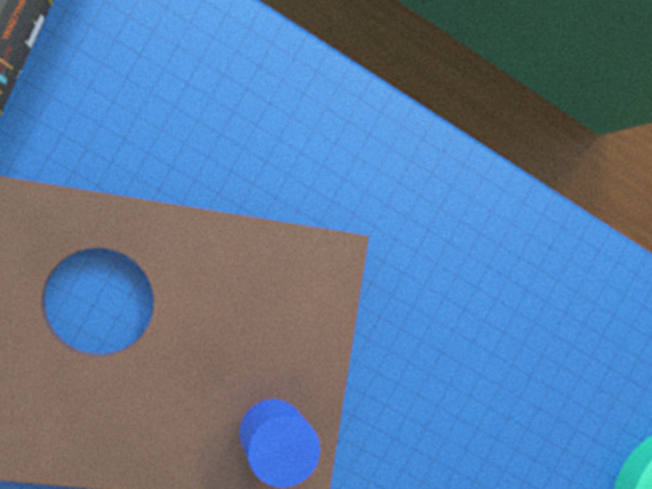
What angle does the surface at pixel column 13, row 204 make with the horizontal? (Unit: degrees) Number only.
0
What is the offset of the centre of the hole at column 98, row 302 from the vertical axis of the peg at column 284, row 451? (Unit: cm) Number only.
10.9
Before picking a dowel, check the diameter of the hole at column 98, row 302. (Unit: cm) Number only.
5.3
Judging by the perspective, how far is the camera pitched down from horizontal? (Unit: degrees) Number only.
77
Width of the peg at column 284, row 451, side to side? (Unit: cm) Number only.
3.4
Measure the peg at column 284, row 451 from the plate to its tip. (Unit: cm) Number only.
3.6
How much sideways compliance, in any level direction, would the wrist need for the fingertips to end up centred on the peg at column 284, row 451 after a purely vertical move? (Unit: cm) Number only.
6.5
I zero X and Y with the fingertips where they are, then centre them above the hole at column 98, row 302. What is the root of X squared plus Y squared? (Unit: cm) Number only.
4.4
